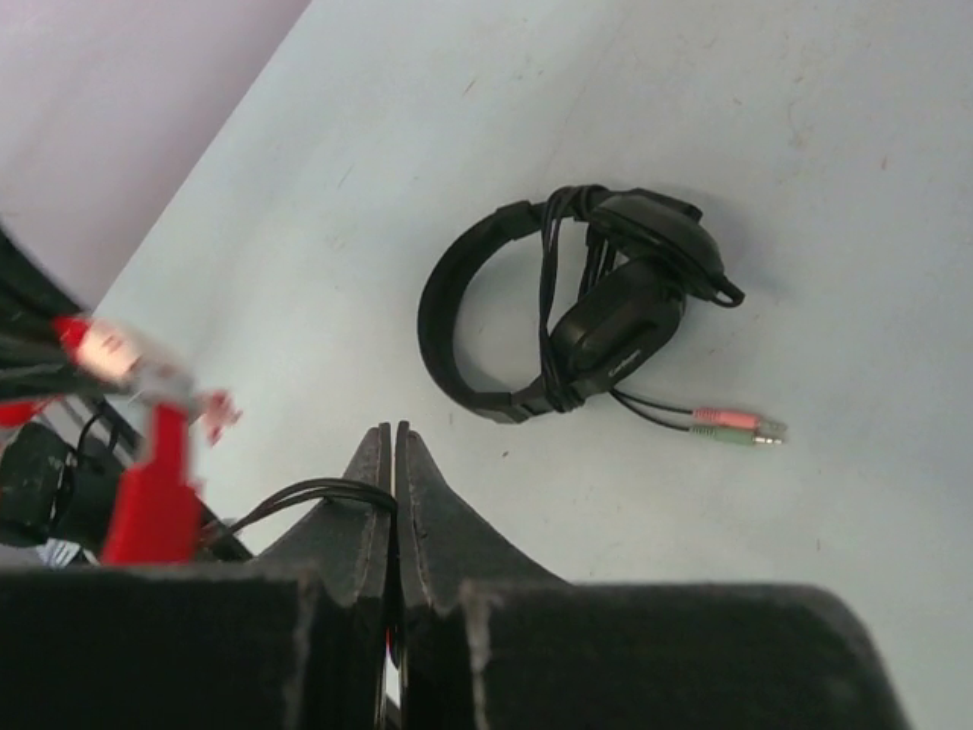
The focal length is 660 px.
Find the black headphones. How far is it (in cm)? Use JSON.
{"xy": [652, 266], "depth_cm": 36.2}
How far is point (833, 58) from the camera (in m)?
0.43
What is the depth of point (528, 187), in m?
0.51
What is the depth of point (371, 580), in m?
0.07
